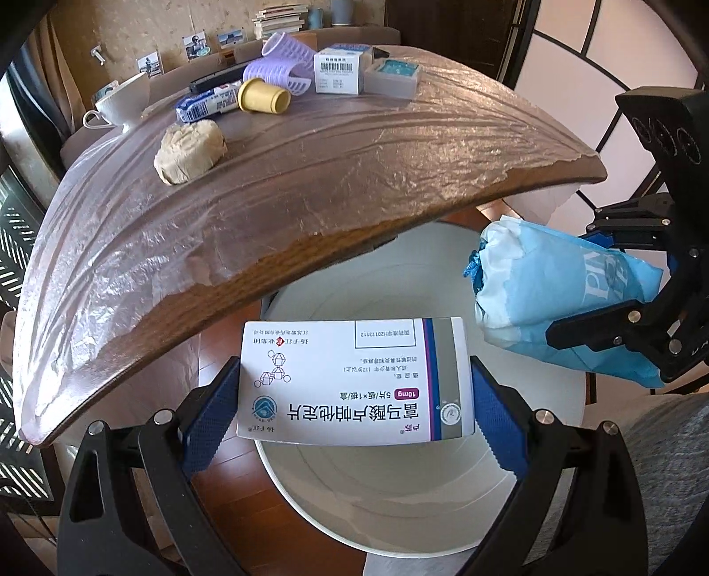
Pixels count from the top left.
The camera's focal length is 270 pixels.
1. How far does the spot at pixel x=227, y=271 lie from the point of view of this shot in m?
0.12 m
2. How far does the spot at pixel x=284, y=147 lie from the point of view of this shot in m?
0.17 m
3. How far does the spot at pixel x=187, y=410 lie from the point of view of this shot in m?
0.07 m
4. How far does the spot at pixel x=321, y=61 lie from the point of view of this shot in m?
0.18 m
5. How far does the spot at pixel x=312, y=189 lie from the point of view of this shot in m?
0.15 m
6. How far does the spot at pixel x=306, y=475 lie from the point of view of this shot in m?
0.15 m
7. Straight-line distance, the spot at pixel x=312, y=189 to the spot at pixel x=284, y=147 in m?
0.05 m
8. What distance separates the spot at pixel x=236, y=75 from the camera in m?
0.25 m
